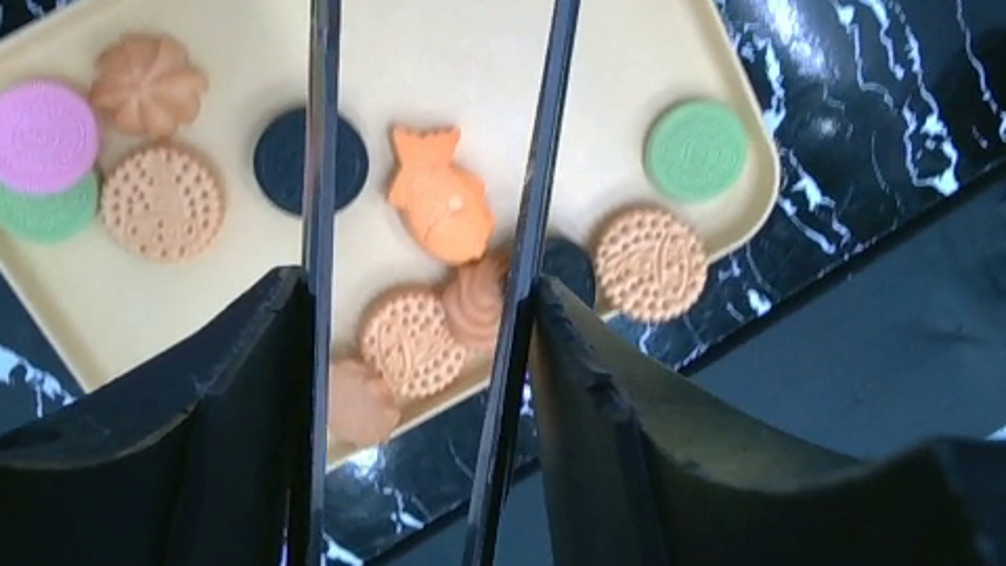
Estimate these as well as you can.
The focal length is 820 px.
<question>To set a cup at the far right of the pair in the image, next to which object should it go, the orange fish-shaped cookie at pixel (439, 198) or the black cookie at pixel (281, 149)?</question>
<answer>The orange fish-shaped cookie</answer>
<question>After rotating the image 360 degrees, does the orange fish-shaped cookie at pixel (439, 198) appear to the left of the pink cookie at pixel (38, 133)?</question>
<answer>No</answer>
<question>After rotating the image 360 degrees, does the pink cookie at pixel (38, 133) appear to the left of the black cookie at pixel (281, 149)?</question>
<answer>Yes</answer>
